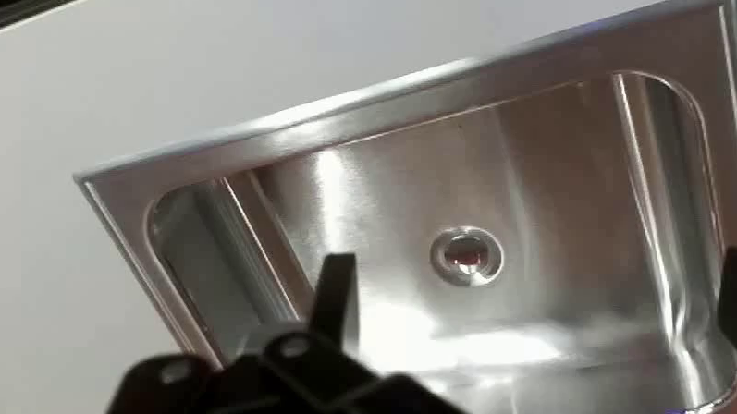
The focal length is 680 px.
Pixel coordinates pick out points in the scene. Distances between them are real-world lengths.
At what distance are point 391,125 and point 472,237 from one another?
16.6 centimetres

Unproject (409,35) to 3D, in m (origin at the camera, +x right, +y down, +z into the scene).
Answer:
(0.027, -0.111, 0.438)

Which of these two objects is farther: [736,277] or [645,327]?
[645,327]

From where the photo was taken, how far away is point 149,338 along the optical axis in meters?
0.632

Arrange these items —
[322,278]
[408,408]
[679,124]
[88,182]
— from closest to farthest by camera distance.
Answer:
[408,408]
[322,278]
[679,124]
[88,182]

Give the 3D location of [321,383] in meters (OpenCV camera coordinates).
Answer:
(-0.007, 0.027, 0.105)

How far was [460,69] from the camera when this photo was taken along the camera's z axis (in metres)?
0.437

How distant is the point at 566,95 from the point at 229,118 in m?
0.252

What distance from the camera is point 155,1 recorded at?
1.554 ft

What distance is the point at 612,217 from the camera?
54.5 centimetres

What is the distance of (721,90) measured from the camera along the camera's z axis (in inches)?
15.43

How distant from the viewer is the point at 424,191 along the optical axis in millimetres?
579

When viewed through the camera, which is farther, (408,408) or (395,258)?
(395,258)

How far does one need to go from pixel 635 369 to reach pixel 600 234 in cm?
12.9

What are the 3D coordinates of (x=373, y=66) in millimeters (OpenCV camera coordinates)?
(4, -94, 454)

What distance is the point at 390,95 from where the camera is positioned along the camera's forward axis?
457 millimetres

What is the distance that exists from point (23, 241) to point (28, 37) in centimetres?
19.0

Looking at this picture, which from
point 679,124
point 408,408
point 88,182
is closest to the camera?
point 408,408

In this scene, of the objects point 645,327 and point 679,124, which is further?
point 645,327

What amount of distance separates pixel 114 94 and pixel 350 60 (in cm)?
18.6

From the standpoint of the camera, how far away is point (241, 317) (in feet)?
2.081

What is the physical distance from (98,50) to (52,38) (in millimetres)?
36

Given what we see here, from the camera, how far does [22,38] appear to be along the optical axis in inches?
20.20
